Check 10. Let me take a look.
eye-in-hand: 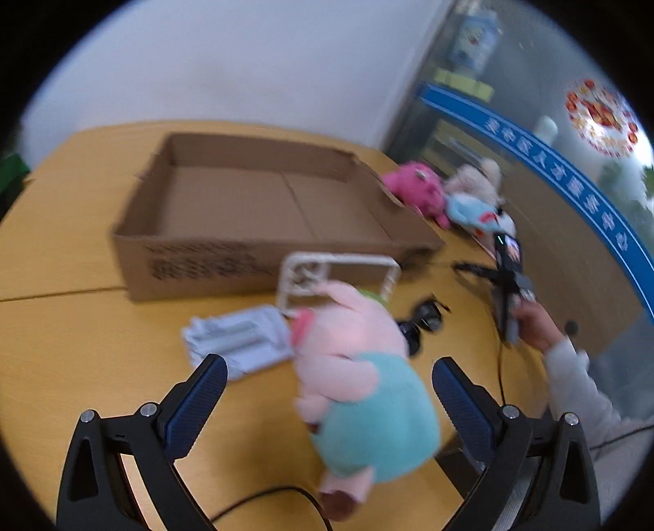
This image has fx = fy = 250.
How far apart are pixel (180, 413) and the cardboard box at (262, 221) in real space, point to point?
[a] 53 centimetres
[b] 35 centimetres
[b]

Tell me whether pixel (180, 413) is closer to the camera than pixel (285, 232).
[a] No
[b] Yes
[b]

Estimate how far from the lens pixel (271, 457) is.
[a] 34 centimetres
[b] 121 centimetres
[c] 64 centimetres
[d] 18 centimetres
[d]

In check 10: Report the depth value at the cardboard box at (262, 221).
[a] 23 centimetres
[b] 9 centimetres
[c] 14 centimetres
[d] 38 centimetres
[d]

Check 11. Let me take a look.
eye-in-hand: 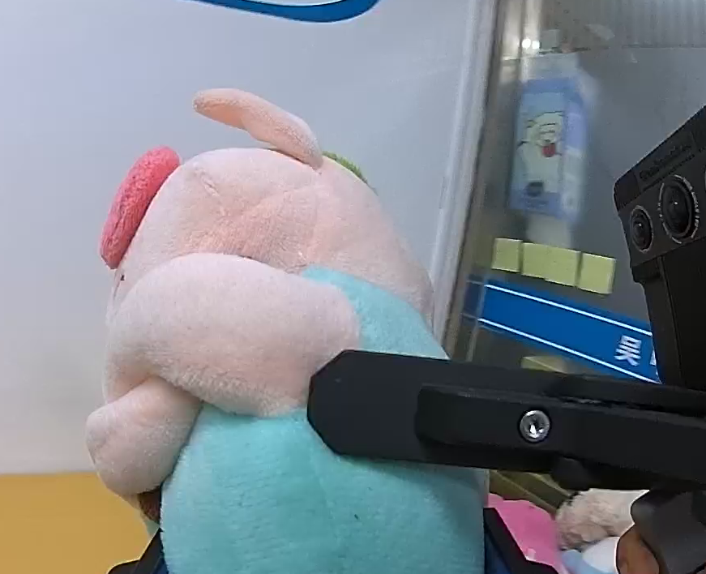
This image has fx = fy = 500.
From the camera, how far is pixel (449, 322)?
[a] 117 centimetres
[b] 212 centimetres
[a]

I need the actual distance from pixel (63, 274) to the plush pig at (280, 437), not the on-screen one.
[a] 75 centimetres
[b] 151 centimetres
[a]

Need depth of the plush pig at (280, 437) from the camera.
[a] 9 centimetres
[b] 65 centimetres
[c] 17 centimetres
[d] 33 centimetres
[a]

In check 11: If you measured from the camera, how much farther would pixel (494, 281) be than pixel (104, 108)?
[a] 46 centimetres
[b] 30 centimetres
[a]

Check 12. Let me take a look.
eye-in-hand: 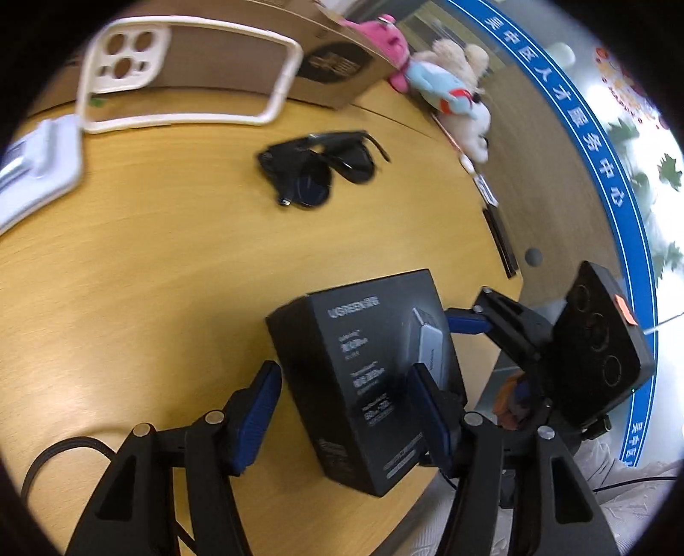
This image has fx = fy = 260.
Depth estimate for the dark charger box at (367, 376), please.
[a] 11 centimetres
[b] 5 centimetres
[a]

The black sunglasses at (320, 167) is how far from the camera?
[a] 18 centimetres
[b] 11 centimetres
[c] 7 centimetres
[a]

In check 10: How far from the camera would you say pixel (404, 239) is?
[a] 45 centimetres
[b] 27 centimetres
[a]

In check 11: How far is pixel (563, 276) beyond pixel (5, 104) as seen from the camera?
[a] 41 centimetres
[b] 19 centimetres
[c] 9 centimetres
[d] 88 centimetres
[a]

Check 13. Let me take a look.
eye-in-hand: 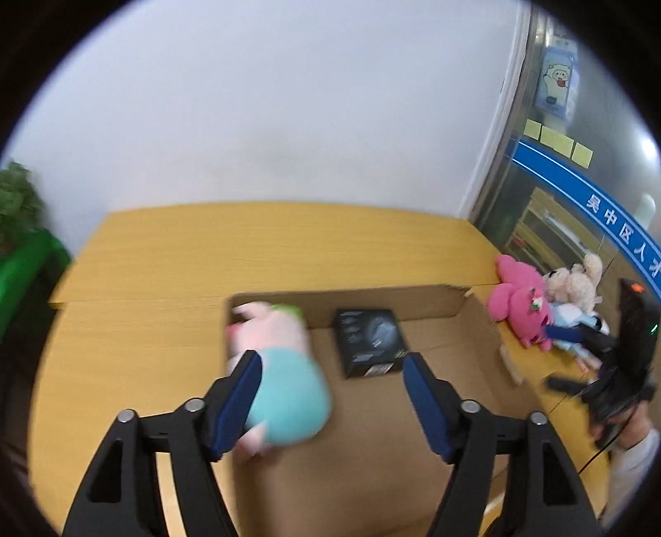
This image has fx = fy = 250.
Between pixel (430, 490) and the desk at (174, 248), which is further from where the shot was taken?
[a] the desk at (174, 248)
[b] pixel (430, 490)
[a]

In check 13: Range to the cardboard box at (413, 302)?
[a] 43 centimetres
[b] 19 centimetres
[a]

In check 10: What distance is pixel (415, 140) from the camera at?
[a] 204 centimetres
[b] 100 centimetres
[b]

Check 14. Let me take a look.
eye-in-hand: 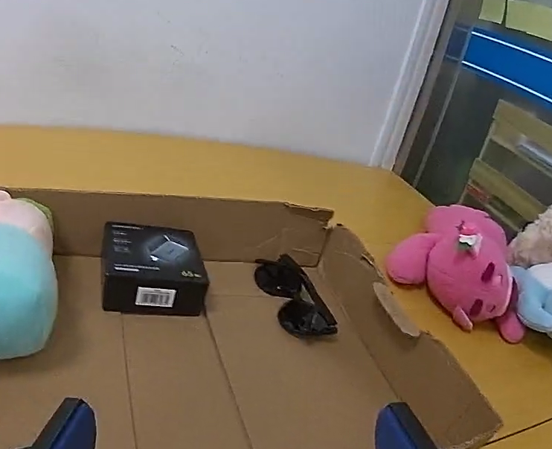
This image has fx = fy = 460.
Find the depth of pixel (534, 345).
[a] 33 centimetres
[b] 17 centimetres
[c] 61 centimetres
[c]

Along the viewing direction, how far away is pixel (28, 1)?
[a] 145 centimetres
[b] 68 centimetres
[b]

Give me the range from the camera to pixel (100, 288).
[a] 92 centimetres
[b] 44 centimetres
[b]

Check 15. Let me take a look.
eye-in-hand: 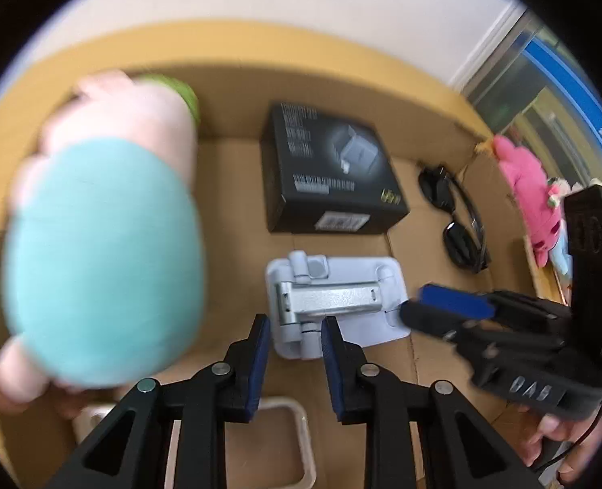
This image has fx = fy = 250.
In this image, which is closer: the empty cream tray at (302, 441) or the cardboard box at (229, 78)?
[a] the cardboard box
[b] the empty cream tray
[b]

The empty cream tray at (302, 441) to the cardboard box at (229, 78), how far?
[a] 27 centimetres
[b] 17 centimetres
[a]

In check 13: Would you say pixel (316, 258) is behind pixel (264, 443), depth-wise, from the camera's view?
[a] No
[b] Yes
[b]

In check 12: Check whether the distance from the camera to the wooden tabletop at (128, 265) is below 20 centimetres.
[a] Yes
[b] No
[a]

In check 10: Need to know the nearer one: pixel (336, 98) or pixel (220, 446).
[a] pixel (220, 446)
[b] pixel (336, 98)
[a]

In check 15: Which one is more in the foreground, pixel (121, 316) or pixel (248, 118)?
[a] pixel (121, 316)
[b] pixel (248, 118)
[a]

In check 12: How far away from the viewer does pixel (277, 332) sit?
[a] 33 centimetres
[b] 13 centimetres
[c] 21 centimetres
[b]

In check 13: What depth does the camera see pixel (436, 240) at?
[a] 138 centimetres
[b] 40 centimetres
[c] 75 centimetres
[c]

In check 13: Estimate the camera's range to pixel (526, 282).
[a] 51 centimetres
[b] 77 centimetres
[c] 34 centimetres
[a]

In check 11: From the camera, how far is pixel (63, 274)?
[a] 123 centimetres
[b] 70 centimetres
[b]

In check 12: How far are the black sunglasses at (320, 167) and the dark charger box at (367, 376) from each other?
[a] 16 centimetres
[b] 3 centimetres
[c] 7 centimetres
[a]

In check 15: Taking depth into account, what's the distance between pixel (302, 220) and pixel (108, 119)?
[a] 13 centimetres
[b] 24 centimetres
[a]

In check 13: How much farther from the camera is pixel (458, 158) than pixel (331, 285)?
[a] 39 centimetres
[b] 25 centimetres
[b]

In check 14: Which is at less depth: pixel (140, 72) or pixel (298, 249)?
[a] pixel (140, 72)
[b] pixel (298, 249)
[b]

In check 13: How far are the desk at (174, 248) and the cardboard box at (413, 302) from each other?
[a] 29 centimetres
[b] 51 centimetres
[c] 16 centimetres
[b]

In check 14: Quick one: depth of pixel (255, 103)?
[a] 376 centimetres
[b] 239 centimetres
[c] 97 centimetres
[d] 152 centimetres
[c]

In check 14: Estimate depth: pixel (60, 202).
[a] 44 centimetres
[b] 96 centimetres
[a]

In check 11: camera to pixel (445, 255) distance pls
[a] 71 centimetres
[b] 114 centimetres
[b]

